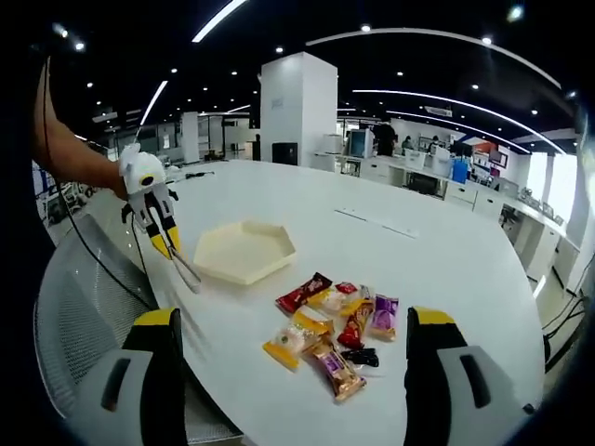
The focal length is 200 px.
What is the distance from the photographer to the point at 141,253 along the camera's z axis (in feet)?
1.247

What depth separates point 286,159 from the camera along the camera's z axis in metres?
2.934

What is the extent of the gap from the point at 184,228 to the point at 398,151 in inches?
240.41

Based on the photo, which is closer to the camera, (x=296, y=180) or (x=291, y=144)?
(x=296, y=180)

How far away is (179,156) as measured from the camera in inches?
209.13

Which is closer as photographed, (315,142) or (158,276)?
(158,276)

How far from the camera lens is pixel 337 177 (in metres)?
1.140

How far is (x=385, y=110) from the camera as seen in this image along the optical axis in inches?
200.63

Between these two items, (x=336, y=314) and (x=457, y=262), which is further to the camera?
(x=457, y=262)

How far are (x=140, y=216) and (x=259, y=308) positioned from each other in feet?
0.853

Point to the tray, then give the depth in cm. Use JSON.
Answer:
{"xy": [244, 251], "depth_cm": 41.2}

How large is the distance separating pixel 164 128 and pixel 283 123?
4824mm

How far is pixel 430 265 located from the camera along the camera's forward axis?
1.203 feet

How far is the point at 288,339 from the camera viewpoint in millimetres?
210

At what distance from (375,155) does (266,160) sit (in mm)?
1939

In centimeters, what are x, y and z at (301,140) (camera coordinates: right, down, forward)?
(10.9, -132.6, 289.2)

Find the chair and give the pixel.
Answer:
(79, 316)

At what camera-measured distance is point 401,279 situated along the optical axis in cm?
33.6

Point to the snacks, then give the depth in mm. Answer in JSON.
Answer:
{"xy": [353, 330], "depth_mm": 226}

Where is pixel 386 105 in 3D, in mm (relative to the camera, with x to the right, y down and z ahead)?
(2978, -3892, 5012)
